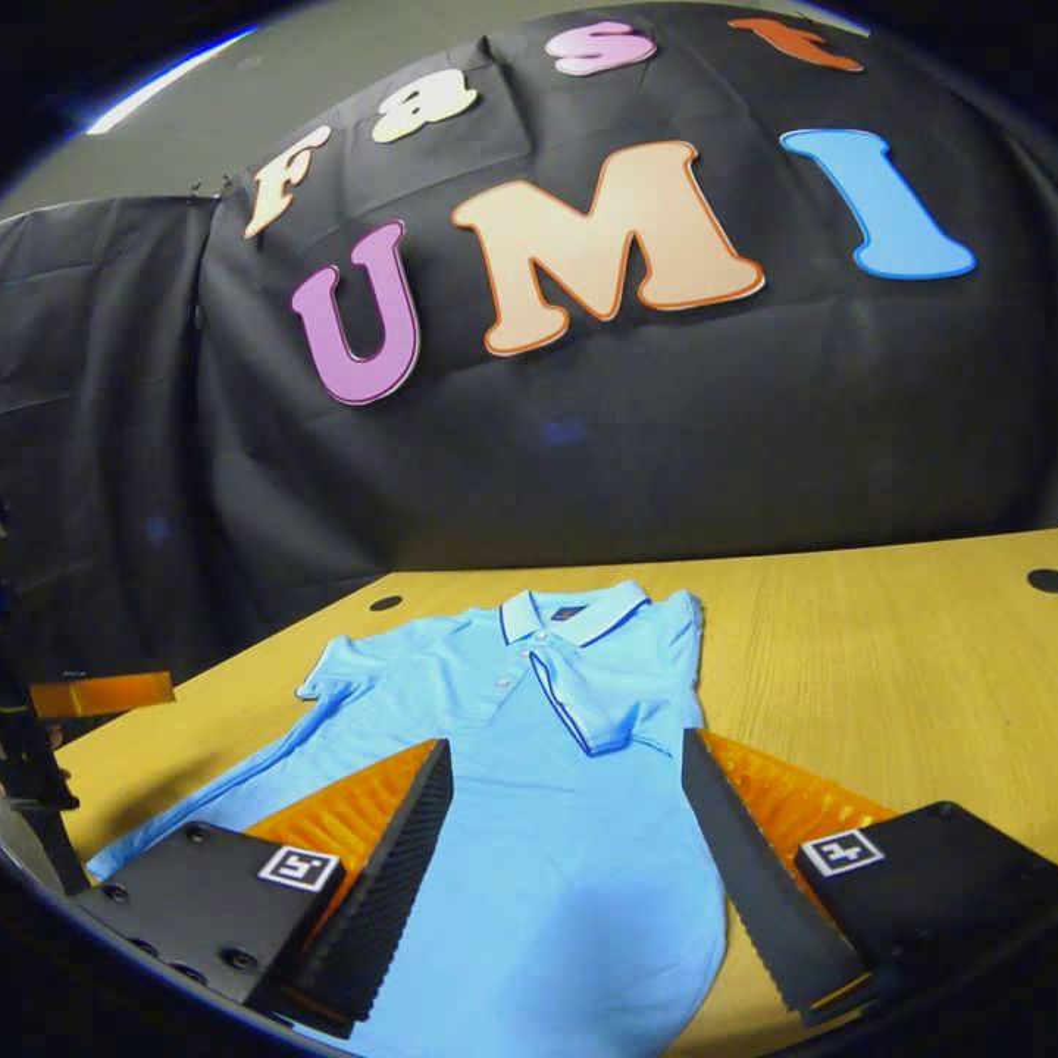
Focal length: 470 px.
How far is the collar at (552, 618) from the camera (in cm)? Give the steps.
Real size ~ 14.4 cm
Opposite edges: (501, 624), (634, 610)
Size in pixels = sqrt((634 - 501)**2 + (624 - 610)**2) = 134 px
Distance from the camera = focal length * real size / size in pixels = 470 * 14.4 / 134 = 50.5 cm
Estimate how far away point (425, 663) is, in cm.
45.6
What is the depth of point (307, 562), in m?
0.85
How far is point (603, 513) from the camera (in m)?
0.62
